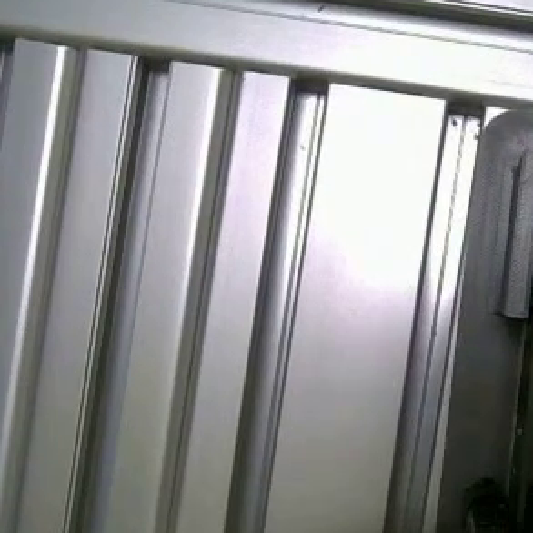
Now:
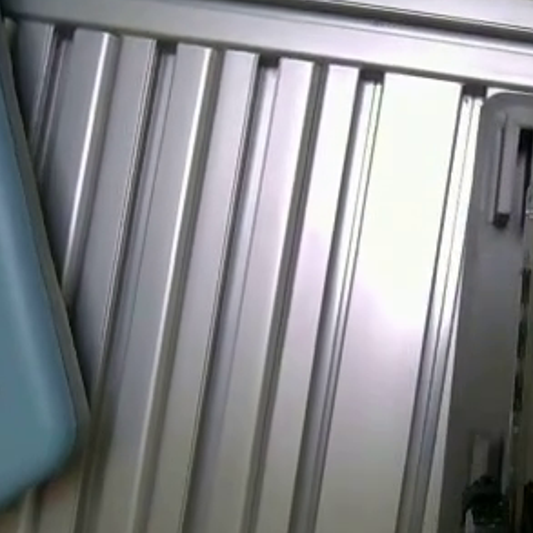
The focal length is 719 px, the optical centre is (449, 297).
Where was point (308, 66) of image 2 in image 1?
[213, 73]
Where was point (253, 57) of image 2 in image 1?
[131, 59]
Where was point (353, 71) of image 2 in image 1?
[282, 81]
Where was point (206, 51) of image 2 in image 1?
[59, 51]
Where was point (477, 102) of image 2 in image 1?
[470, 127]
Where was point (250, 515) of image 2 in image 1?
out of view
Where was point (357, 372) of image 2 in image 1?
out of view
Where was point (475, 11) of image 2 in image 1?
out of view
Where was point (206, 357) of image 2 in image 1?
[69, 512]
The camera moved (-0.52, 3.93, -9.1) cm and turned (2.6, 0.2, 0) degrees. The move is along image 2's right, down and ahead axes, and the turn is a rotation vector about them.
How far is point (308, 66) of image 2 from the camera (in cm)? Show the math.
Match in image 1: (213, 73)
Lens distortion: small
With the camera's turn undone = (213, 73) rotated by (-2.6, -0.2, 0) degrees = (213, 108)
Parallax in x = 213 − 308 = -95 px
Pixels from centre = 213 − 449 = -236 px
Depth = (focal length × move right − pixels from centre × move ahead) / parallax = (719 × (-0.52) − (-236) × (-9.1)) / (-95) = (-373.88 − 2147.6) / (-95) = -2521.48 / (-95) = 26.5 cm
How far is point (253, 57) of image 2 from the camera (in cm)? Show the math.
Match in image 1: (131, 59)
Lens distortion: small
With the camera's turn undone = (131, 59) rotated by (-2.6, -0.2, 0) degrees = (132, 94)
Parallax in x = 132 − 253 = -121 px
Pixels from centre = 132 − 449 = -317 px
Depth = (focal length × move right − pixels from centre × move ahead) / parallax = (719 × (-0.52) − (-317) × (-9.1)) / (-121) = (-373.88 − 2884.7) / (-121) = -3258.58 / (-121) = 26.9 cm
